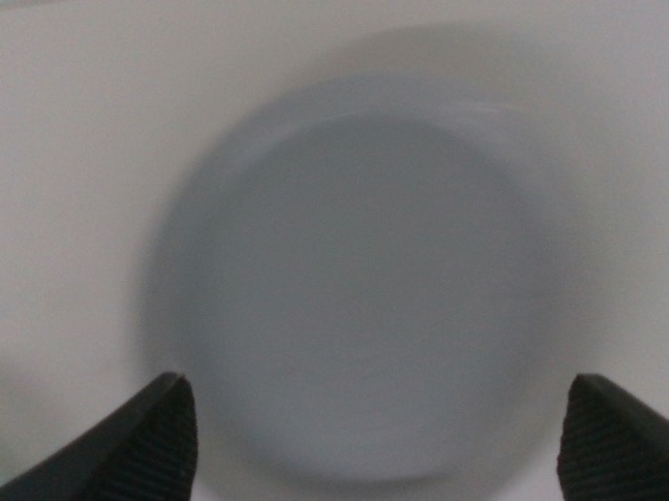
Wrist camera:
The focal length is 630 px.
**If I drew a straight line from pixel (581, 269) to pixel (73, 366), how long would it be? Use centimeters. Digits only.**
22.5

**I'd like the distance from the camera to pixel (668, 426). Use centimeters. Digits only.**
9.4

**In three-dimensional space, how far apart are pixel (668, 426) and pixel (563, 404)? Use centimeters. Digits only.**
16.5

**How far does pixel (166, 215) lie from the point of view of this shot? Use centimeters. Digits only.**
28.6

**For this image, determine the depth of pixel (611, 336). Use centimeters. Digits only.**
24.9

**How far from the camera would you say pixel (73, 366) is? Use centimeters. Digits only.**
28.7

